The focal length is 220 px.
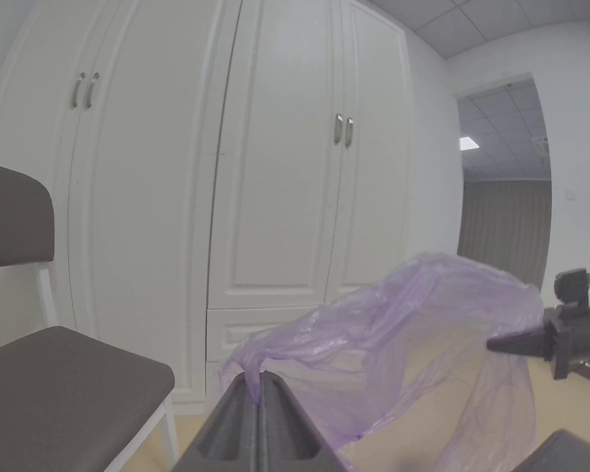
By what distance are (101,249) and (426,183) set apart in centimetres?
223.9

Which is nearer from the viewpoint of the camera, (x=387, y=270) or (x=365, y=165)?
(x=365, y=165)

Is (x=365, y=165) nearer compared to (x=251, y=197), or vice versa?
(x=251, y=197)

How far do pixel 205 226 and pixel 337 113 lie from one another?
22.55 inches

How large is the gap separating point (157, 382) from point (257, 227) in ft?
1.513

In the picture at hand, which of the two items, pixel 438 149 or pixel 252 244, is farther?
pixel 438 149

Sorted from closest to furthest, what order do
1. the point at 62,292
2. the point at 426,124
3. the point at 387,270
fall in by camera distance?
1. the point at 62,292
2. the point at 387,270
3. the point at 426,124

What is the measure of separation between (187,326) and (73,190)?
49.9 cm

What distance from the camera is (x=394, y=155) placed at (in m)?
0.851

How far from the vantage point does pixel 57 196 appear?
14.59 inches

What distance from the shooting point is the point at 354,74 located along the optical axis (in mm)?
746

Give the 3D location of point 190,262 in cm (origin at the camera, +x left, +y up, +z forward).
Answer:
(28.0, -6.7, 54.8)

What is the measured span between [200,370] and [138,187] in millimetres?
584

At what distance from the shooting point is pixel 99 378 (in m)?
0.211

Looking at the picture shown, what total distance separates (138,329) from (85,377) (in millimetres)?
316

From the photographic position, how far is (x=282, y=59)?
62.0 cm

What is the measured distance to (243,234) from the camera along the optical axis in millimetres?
610

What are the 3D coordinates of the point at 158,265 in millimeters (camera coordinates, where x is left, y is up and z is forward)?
(360, -72, 510)

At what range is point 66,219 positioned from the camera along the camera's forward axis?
38.7cm

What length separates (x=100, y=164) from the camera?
42.2 cm

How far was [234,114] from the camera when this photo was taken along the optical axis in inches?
22.46

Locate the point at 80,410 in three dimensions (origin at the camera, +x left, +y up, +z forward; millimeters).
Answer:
(268, -221, 141)

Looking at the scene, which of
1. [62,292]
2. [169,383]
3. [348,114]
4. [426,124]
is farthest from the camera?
[426,124]
